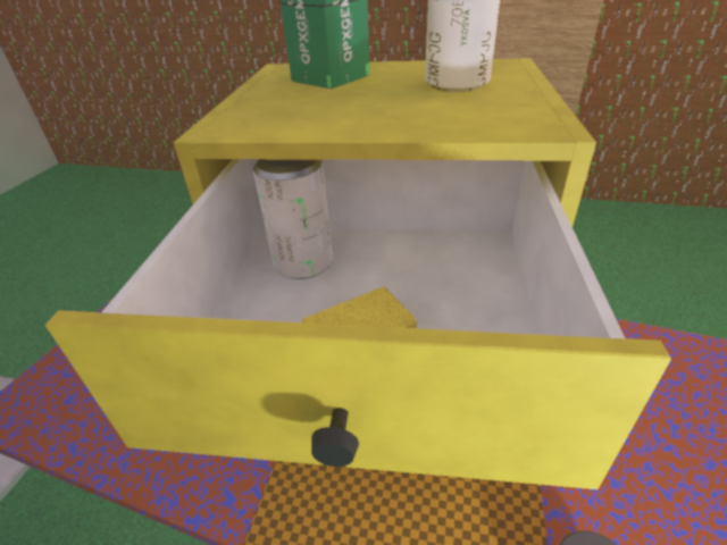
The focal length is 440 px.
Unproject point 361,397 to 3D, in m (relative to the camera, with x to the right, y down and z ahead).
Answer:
(-0.001, 0.073, 0.256)

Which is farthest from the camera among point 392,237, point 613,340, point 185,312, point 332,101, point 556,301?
point 392,237

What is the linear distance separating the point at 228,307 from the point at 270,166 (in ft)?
0.477

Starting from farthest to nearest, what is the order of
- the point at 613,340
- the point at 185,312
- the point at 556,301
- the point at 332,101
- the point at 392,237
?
the point at 392,237
the point at 332,101
the point at 185,312
the point at 556,301
the point at 613,340

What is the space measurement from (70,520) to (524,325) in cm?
168.5

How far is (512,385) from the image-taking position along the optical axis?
0.234m

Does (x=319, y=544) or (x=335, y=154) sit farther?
(x=319, y=544)

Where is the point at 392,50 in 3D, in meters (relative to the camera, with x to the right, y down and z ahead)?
(0.175, -1.340, 2.666)

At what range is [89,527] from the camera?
55.72 inches

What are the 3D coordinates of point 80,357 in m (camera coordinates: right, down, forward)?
(-0.169, 0.050, 0.263)

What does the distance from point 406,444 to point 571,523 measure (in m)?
0.420

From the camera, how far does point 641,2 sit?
2.254 meters

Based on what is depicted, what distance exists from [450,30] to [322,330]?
14.97 inches

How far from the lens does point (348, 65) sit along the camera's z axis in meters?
0.538

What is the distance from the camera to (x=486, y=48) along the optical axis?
0.475 metres

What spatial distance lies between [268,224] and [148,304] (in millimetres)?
148

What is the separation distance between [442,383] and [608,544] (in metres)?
0.358

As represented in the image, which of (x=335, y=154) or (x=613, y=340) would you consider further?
(x=335, y=154)

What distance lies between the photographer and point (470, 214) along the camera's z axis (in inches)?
20.39

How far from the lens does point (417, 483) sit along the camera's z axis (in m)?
0.606

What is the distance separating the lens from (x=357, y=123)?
1.423ft

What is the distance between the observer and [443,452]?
280 mm
